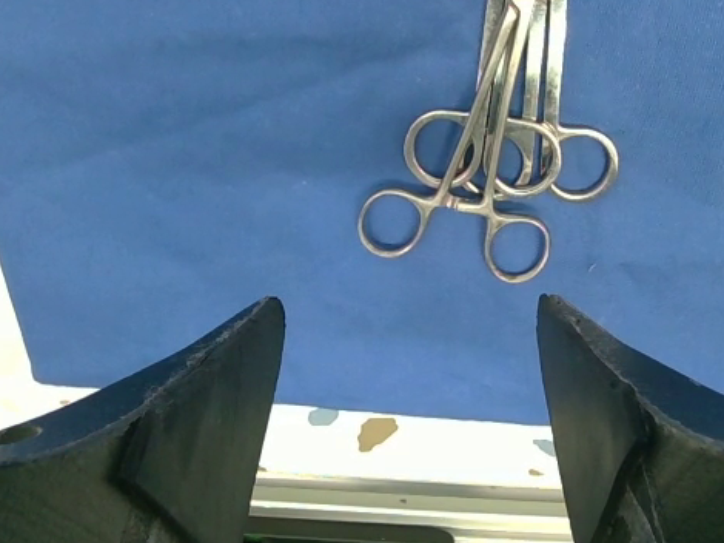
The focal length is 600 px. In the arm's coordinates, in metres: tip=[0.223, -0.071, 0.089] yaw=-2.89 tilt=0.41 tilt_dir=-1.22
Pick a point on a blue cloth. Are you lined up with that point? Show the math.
Blue cloth: at (204, 28)
Spot straight below the gripper: (426, 189)
Error right in the image ~ -0.072 m
Error up in the image ~ 0.055 m
Image right, in the arm's axes = (cos(yaw), sin(yaw)) = (cos(-2.89), sin(-2.89)) = (-0.969, -0.249)
Image up, in the arm's axes = (-sin(yaw), cos(yaw)) = (0.249, -0.969)
Move = error right * image right + error up * image up = -0.072 * (-0.969, -0.249) + 0.055 * (0.249, -0.969) = (0.083, -0.035) m
New position = tip + move = (0.223, -0.071) + (0.083, -0.035) = (0.306, -0.106) m
Length of the move = sqrt(0.083**2 + (-0.035)**2) = 0.090 m
Lined up (within 0.02 m)? 0.090 >= 0.02, so no
